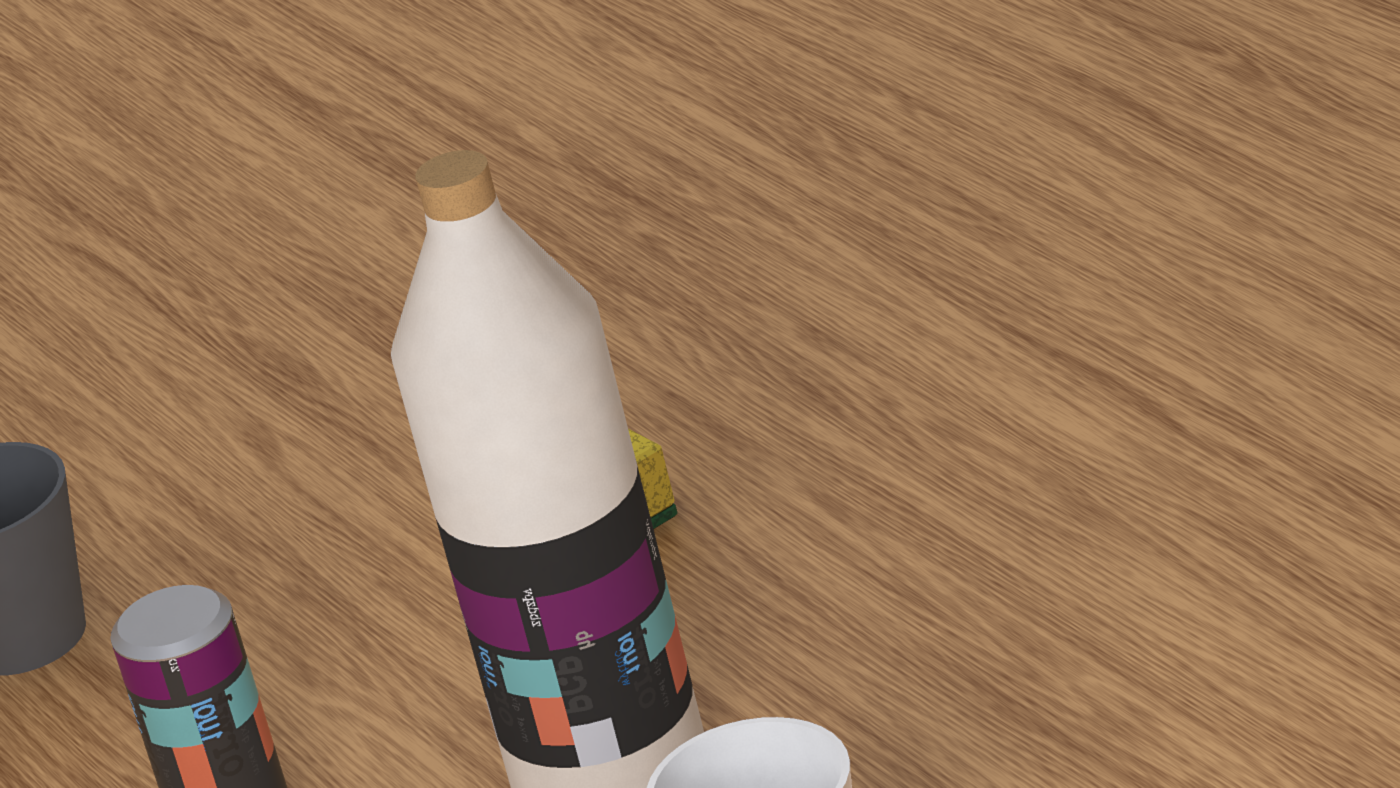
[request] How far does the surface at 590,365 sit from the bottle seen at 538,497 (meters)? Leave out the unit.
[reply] 0.06
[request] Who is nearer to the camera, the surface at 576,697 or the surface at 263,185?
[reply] surface at 576,697
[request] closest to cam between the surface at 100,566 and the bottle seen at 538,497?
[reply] bottle seen at 538,497
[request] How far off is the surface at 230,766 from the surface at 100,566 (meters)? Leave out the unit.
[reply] 0.32
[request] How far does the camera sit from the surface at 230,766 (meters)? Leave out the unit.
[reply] 2.03
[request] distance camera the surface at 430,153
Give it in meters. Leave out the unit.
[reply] 2.62
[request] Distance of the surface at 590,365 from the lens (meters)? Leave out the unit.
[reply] 1.95
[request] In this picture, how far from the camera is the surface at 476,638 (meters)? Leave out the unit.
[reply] 2.02
